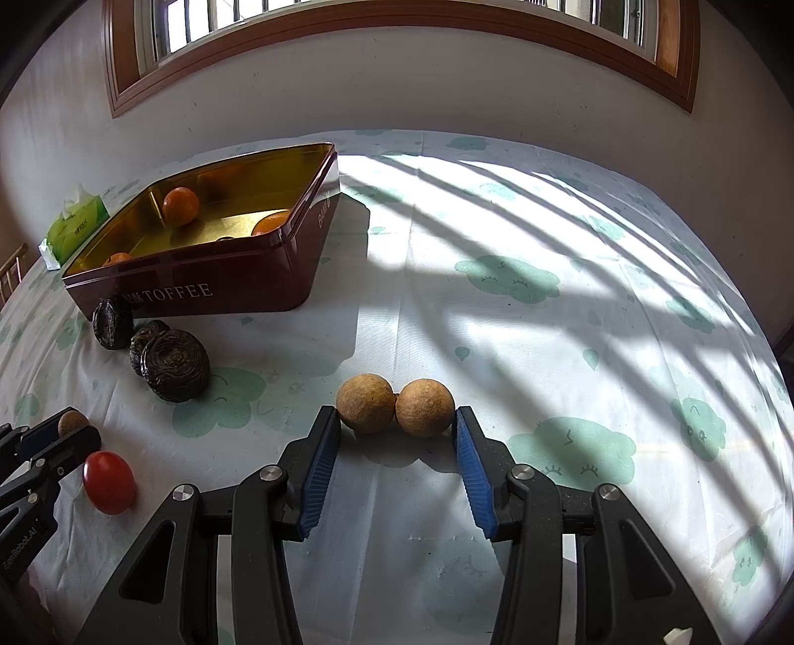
[request] If a cloth is pulled across the picture starting from the left edge, which gets covered first: the tan fruit at (426, 404) or the small dark fruit at (153, 328)?
[reply] the small dark fruit
[request] If this photo were rotated 90 degrees clockwise, would the dark wrinkled fruit at (174, 363) end up nearer the bottom or top?
[reply] top
[request] Suppose the picture is reflected across a vertical line. Would the dark wrinkled fruit at (174, 363) then sit to the left or right of the tan fruit at (426, 404)?
[reply] right
